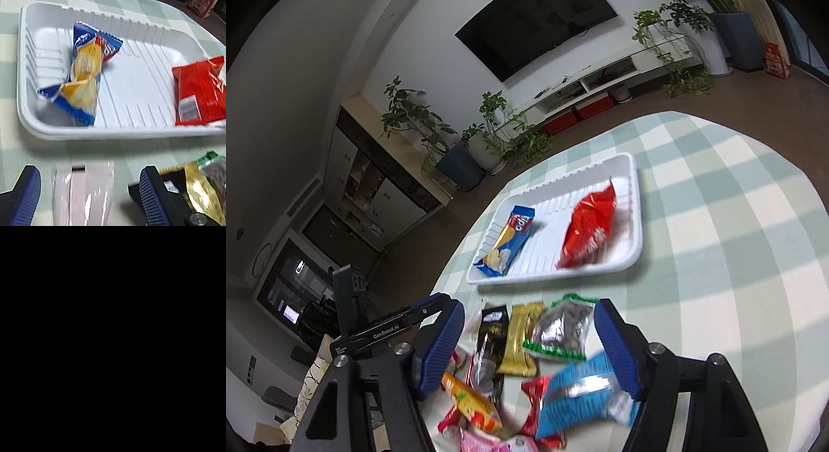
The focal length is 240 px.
Query: The spot at pixel [118, 73] — depth?
Result: 30.5 cm or so.
Query: The red snack bag at [205, 91] — depth?
Result: 27.8 cm or so.
Query: The spot at pixel [178, 173] — depth?
Result: 18.6 cm or so.
Query: The spot at pixel [171, 163] — depth?
Result: 24.5 cm or so.
Query: The spot at pixel [100, 36] — depth?
Result: 26.4 cm or so.
